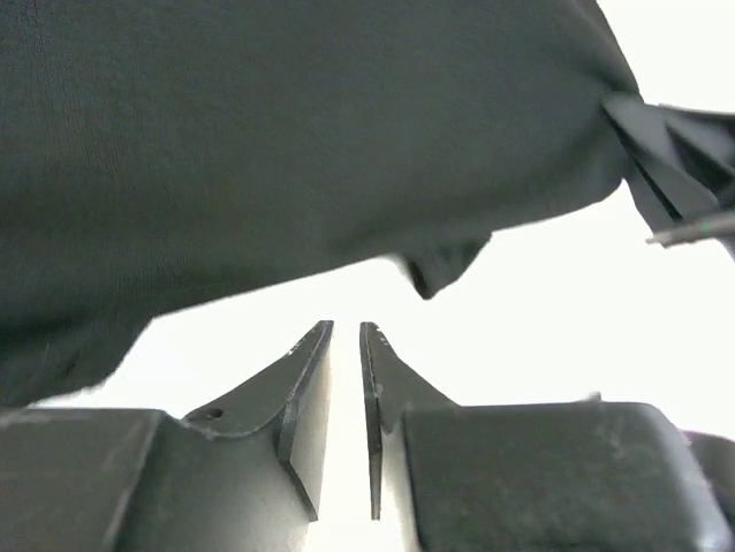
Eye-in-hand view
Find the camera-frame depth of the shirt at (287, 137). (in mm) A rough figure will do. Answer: I'd estimate 169 millimetres.
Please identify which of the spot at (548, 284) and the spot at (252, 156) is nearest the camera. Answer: That would be the spot at (252, 156).
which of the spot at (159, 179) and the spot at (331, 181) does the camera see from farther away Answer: The spot at (331, 181) sits farther back.
